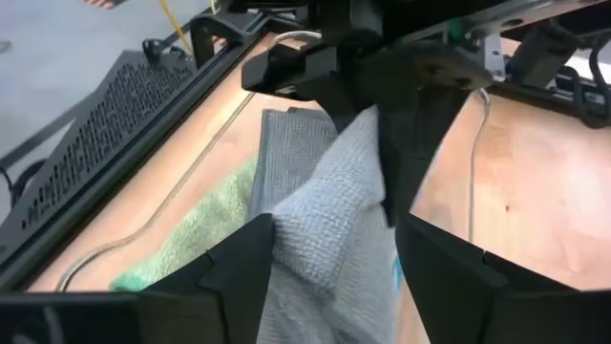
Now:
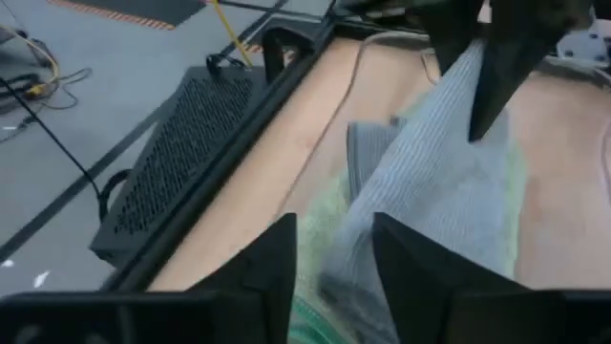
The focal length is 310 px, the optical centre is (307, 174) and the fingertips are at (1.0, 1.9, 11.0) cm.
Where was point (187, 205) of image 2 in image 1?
[87, 197]
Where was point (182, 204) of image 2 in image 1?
[81, 194]
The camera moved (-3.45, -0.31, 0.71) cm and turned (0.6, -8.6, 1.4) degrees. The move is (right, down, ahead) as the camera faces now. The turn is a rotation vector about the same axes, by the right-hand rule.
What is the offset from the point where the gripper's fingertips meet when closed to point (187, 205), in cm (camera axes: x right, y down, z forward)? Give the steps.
In image 1: (87, 197)
Lens distortion: small
Corrected for the turn = (87, 197) rotated by (-0.6, 8.6, -1.4) degrees = (151, 203)
Shift in x = 151 - 187 = -36 px
Pixels from centre = 151 - 307 = -156 px
Depth = (focal length · move right - pixels from centre · move ahead) / shift = (310 · (-3.45) - (-156) · 0.71) / (-36) = (-1069.5 - (-110.76)) / (-36) = -958.74 / (-36) = 26.6 cm
Right of the camera = (x - centre x) · depth / focal length = (187 - 307) · 26.6 / 310 = -10.3 cm
Down from the camera = (y - centre y) · depth / focal length = (205 - 174) · 26.6 / 310 = 2.7 cm
Offset = (right, down, depth) - fingertips = (-10.3, 2.7, 26.6) - (1.0, 1.9, 11.0) = (-11.3, 0.8, 15.6) cm
Would the fingertips close on that exact spot? no
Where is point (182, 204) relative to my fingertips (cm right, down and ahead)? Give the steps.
In image 1: (81, 194)
Lens distortion: small
Corrected for the turn = (81, 194) rotated by (-0.6, 8.6, -1.4) degrees = (146, 200)
Shift in x = 146 - 182 = -36 px
Pixels from centre = 146 - 307 = -161 px
Depth = (focal length · move right - pixels from centre · move ahead) / shift = (310 · (-3.45) - (-161) · 0.71) / (-36) = (-1069.5 - (-114.31)) / (-36) = -955.19 / (-36) = 26.5 cm
Right of the camera = (x - centre x) · depth / focal length = (182 - 307) · 26.5 / 310 = -10.7 cm
Down from the camera = (y - centre y) · depth / focal length = (204 - 174) · 26.5 / 310 = 2.6 cm
Offset = (right, down, depth) - fingertips = (-10.7, 2.6, 26.5) - (1.0, 1.9, 11.0) = (-11.7, 0.7, 15.5) cm
Would the fingertips close on that exact spot? no
